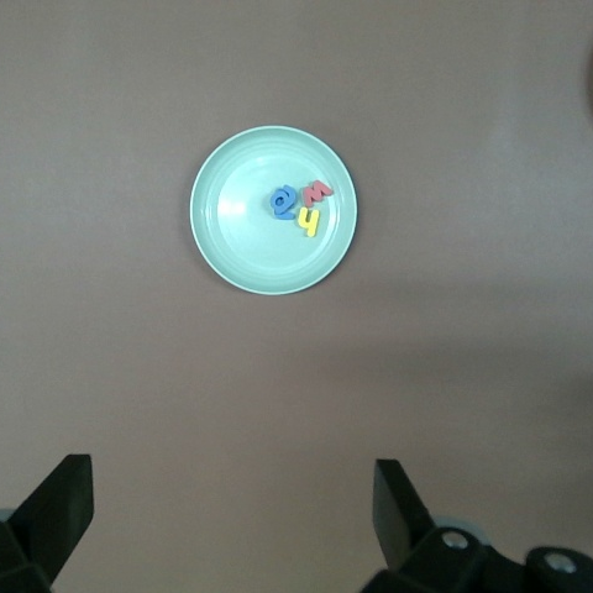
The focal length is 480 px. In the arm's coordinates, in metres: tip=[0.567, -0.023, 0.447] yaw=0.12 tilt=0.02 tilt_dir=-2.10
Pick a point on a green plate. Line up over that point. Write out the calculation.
Green plate: at (264, 253)
Going straight down, the gripper lands at: (261, 313)
Offset right in the picture ≈ 0.006 m
Offset up in the picture ≈ 0.076 m
Picture right, in the arm's axes = (cos(yaw), sin(yaw)) = (cos(0.12), sin(0.12)) = (0.993, 0.120)
Picture up, in the arm's axes = (-sin(yaw), cos(yaw)) = (-0.120, 0.993)
Move = offset right × picture right + offset up × picture up = 0.006 × (0.993, 0.120) + 0.076 × (-0.120, 0.993) = (-0.003, 0.076) m
Target = tip + move = (0.567, -0.023) + (-0.003, 0.076) = (0.564, 0.053) m
Length of the move = √((-0.003)² + 0.076²) = 0.076 m
Lined up to begin with (within 0.02 m)? 0.076 ≥ 0.02, so no
